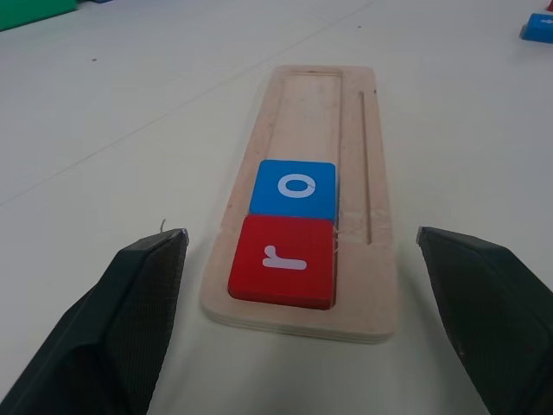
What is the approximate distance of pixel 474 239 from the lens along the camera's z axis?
0.083 metres

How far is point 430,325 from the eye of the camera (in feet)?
0.312

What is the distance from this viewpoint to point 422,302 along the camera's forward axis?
0.325ft

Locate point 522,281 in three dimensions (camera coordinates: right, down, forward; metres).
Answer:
(0.048, 0.014, 0.066)

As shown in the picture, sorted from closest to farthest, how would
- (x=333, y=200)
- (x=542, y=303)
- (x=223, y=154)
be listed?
(x=542, y=303) < (x=333, y=200) < (x=223, y=154)

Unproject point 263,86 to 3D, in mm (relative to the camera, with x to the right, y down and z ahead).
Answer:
(-7, -72, 197)

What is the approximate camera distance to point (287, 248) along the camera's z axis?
0.340 ft

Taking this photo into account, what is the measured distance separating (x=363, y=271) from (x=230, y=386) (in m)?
0.049

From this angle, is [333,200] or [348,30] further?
[348,30]

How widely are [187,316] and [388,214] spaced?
0.075 meters

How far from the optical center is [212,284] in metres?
0.103

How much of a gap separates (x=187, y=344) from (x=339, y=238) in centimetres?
5.6

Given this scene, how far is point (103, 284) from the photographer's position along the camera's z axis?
0.218 feet

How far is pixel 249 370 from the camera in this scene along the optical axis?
0.296ft

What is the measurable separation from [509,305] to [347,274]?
44 millimetres

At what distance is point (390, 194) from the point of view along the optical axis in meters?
0.128

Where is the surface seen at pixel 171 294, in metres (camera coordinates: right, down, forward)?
(-0.027, 0.022, 0.089)

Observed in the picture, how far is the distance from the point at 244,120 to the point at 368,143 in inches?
2.51

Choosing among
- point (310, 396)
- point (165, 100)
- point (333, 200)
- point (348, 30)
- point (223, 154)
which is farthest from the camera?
point (348, 30)

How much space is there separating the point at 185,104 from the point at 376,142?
0.350 ft

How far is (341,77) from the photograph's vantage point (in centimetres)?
19.1

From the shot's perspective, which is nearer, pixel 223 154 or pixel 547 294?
pixel 547 294
